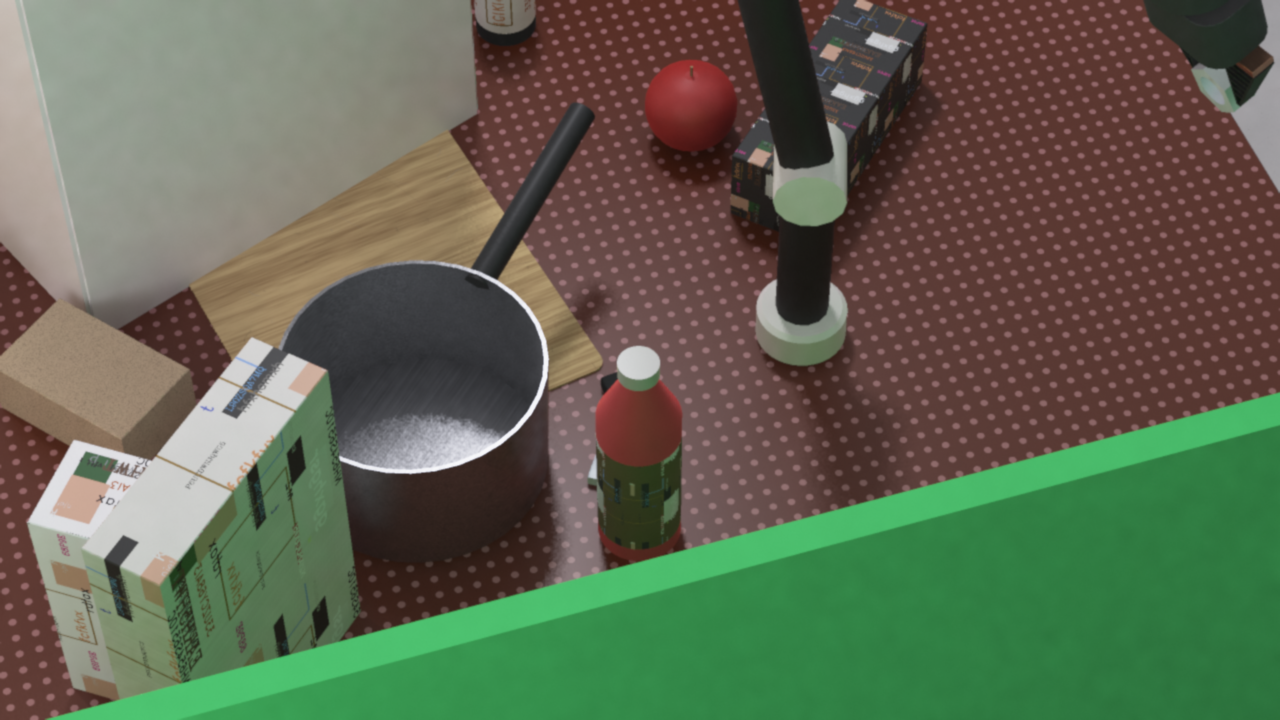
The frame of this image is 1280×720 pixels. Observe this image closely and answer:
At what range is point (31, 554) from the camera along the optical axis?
7.273 ft

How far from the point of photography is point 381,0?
2.32 meters

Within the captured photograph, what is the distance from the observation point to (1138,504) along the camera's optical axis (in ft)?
5.23

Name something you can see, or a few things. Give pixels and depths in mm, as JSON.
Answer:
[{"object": "bottle", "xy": [639, 460], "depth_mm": 2114}]

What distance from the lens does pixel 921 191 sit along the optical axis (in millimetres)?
2442

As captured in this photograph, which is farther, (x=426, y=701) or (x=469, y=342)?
(x=469, y=342)

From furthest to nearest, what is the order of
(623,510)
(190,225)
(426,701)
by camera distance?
(190,225)
(623,510)
(426,701)

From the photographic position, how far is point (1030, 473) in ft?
5.11

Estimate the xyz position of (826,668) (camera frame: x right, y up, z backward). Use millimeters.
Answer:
(102, -168, -1622)

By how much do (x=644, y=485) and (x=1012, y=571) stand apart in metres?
0.57

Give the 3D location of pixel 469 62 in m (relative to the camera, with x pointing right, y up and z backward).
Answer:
(-0.140, 0.245, -2.448)

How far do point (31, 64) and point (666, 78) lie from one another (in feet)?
1.83

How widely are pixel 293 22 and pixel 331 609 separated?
458mm

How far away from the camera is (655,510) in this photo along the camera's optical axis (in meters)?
2.17

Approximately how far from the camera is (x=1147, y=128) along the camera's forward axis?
8.156ft

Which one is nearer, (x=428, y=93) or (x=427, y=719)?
(x=427, y=719)

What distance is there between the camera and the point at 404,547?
2193 mm

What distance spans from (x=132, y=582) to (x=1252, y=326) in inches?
37.41
